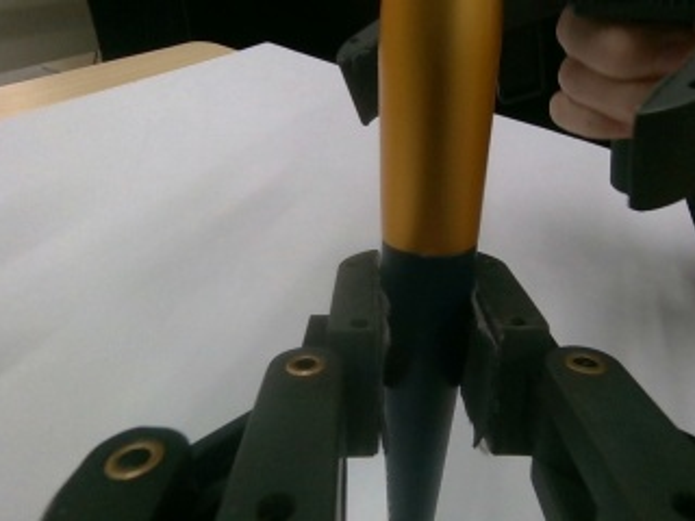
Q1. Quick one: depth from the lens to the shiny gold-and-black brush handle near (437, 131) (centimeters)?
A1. Around 6.7 cm.

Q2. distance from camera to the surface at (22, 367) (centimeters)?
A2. I'd estimate 19.9 cm.

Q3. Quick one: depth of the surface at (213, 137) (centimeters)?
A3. It's 37.3 cm away.

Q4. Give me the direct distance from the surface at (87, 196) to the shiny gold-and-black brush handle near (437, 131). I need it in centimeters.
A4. 28.5 cm or so.

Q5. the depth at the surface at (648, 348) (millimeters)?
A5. 252 mm from the camera.

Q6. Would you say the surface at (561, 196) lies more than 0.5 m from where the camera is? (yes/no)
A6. no

